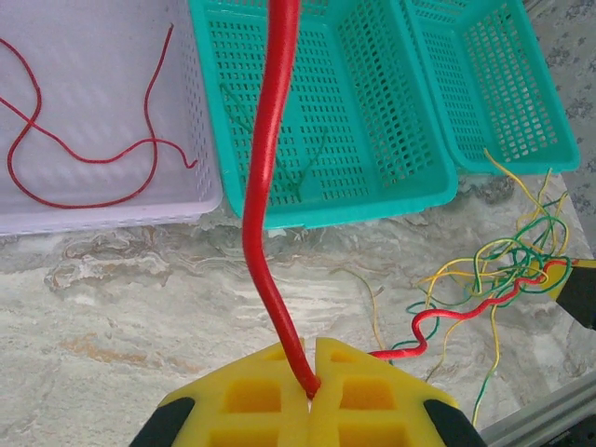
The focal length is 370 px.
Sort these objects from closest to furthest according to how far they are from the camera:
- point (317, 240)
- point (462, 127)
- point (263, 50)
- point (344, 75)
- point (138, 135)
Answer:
1. point (138, 135)
2. point (317, 240)
3. point (263, 50)
4. point (344, 75)
5. point (462, 127)

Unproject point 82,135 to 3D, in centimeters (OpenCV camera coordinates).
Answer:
(-22.2, -8.9, 36.5)

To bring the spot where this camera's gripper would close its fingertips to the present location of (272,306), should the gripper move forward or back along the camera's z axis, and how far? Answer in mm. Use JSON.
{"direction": "back", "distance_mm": 30}

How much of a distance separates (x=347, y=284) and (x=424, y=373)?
14.7cm

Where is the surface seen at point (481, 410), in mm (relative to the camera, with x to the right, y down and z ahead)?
(230, 239, 463)

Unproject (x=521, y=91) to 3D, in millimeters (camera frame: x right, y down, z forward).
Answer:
(348, -210, 574)

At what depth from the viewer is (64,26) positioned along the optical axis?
0.388 m

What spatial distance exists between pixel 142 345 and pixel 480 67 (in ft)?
2.173

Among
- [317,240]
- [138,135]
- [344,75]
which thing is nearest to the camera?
[138,135]

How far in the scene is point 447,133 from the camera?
1.357ft

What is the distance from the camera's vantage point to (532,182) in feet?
2.081

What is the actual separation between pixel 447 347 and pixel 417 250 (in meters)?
0.131

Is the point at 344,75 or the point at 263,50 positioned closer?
the point at 263,50

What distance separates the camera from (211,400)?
0.063 m

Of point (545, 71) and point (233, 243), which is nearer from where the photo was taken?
point (233, 243)

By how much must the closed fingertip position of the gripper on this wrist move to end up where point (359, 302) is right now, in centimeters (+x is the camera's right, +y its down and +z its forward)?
(6.7, 5.9, 34.5)

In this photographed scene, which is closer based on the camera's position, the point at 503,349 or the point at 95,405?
the point at 95,405

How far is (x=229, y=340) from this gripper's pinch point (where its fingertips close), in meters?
0.298

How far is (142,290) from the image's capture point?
351 millimetres

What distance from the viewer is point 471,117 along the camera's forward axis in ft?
2.000

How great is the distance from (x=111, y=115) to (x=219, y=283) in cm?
21.0

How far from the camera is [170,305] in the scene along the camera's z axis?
0.357 meters

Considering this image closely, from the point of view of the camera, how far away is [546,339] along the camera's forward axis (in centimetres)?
54.3

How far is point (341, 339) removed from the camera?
416 mm

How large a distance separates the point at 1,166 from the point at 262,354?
0.374m

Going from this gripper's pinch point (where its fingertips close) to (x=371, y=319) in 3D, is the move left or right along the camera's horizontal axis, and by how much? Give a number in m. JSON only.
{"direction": "right", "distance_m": 0.081}
